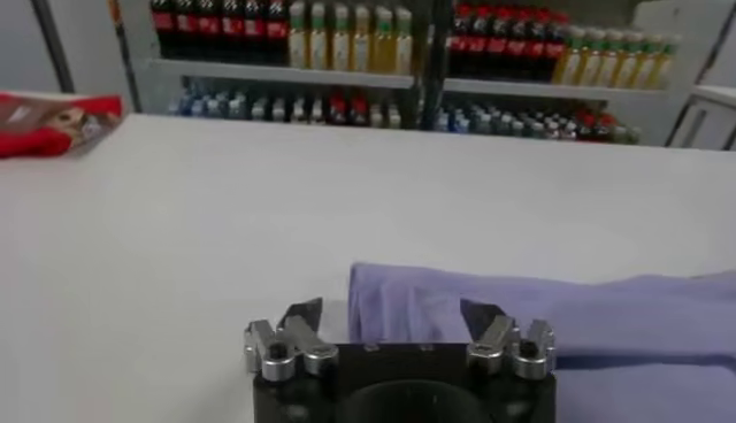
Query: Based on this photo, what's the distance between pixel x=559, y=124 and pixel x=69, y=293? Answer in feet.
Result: 5.4ft
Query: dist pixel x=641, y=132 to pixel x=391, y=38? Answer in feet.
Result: 3.7ft
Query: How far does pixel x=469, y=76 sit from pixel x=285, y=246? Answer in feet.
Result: 4.0ft
